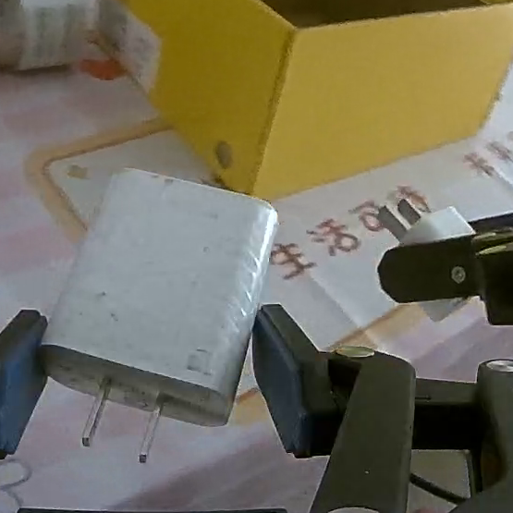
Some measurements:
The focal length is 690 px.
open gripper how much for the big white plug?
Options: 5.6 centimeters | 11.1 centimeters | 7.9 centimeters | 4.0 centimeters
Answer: 4.0 centimeters
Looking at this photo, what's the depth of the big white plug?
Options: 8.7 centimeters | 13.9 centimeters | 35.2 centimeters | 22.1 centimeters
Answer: 13.9 centimeters
